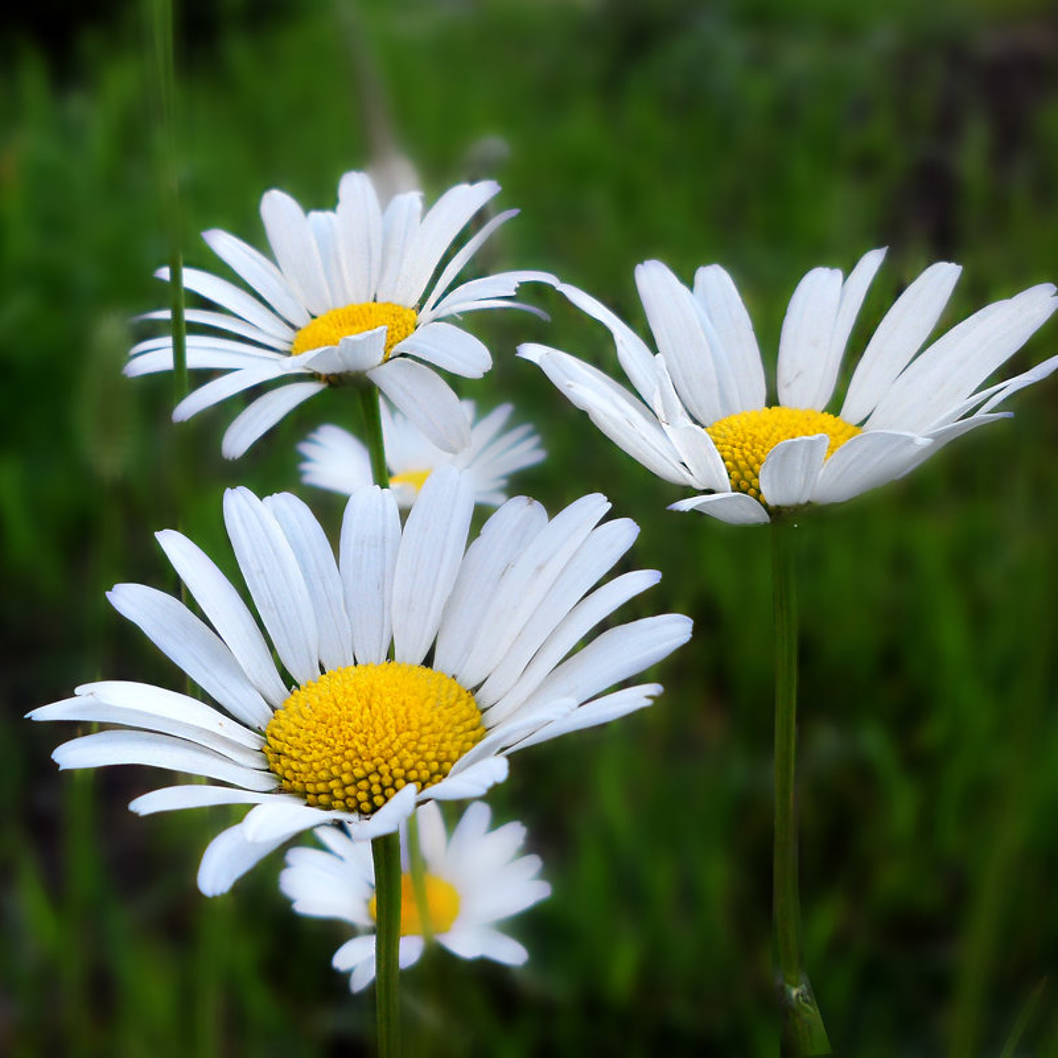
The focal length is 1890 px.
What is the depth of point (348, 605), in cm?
17.0
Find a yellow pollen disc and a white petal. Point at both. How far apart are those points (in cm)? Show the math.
Yellow pollen disc: at (371, 735), depth ≈ 15.8 cm
White petal: at (159, 756), depth ≈ 14.8 cm
Gap across the image ≈ 1.7 cm
Depth gap = 15.8 - 14.8 = 1.0 cm
Total distance = √(gap across the image² + depth gap²) = √(1.7² + 1.0²) = 2.0 cm
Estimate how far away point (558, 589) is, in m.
0.155
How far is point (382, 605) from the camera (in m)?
0.169
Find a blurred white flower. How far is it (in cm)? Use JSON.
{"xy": [344, 308], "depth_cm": 18.4}
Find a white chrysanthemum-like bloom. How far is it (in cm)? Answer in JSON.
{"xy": [374, 659], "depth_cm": 17.0}
